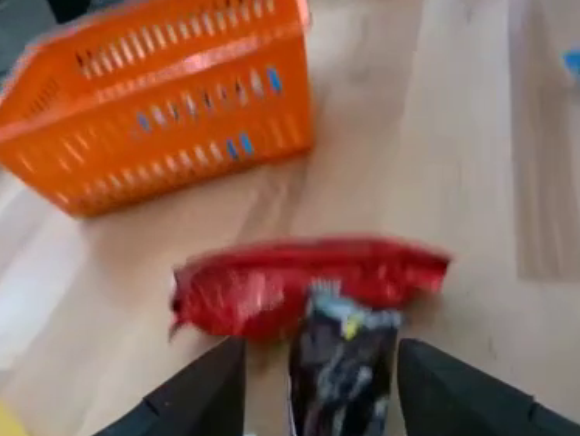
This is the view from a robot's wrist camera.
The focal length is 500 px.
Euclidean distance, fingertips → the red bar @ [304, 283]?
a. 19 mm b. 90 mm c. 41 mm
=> c
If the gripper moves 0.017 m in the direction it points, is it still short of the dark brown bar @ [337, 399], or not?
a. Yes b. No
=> b
